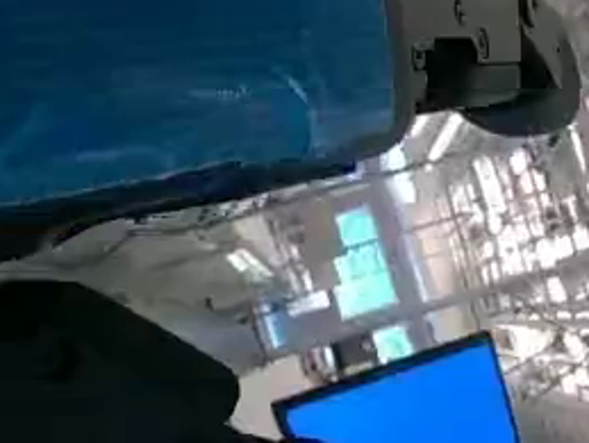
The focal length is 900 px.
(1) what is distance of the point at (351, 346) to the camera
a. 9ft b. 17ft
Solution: b
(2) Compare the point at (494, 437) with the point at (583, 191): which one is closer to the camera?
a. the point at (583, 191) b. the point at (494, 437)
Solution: b
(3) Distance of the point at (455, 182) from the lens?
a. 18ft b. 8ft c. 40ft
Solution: a
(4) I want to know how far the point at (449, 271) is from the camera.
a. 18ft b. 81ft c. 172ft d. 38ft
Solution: a
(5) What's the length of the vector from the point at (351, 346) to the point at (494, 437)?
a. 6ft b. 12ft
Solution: b
